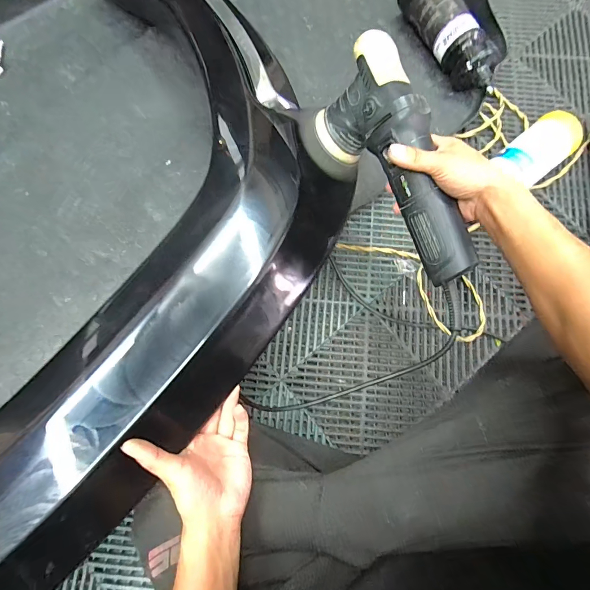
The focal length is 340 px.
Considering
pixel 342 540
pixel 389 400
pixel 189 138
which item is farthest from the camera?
pixel 189 138

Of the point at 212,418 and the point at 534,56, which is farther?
the point at 534,56

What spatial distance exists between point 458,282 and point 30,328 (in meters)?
0.744

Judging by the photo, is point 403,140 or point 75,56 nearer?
point 403,140

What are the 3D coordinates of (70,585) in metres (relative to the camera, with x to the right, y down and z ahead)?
(-0.339, 0.440, 0.524)

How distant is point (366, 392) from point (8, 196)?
0.745m

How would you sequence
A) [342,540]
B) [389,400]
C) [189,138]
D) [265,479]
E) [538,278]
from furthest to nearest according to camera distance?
[189,138], [389,400], [265,479], [342,540], [538,278]

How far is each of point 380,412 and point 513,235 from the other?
35.0 cm

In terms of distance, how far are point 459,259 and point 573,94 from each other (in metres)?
0.593

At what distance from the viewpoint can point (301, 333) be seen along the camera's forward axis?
59.5 centimetres

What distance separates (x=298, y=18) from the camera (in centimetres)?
72.5

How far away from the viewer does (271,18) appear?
0.725 meters

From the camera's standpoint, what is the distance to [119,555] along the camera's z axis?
530 mm

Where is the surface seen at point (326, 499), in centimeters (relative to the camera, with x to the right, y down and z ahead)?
(3.6, 23.5, 38.7)

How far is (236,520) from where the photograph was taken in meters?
0.357

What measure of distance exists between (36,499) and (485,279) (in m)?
0.688

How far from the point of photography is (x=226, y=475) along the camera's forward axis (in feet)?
1.235

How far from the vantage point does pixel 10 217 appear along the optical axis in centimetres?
64.0

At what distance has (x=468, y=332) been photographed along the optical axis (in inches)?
22.99

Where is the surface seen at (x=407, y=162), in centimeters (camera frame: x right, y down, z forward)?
(12.3, -14.3, 36.8)

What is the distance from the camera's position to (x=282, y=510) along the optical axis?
38.9cm

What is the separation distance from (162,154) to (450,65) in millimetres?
572
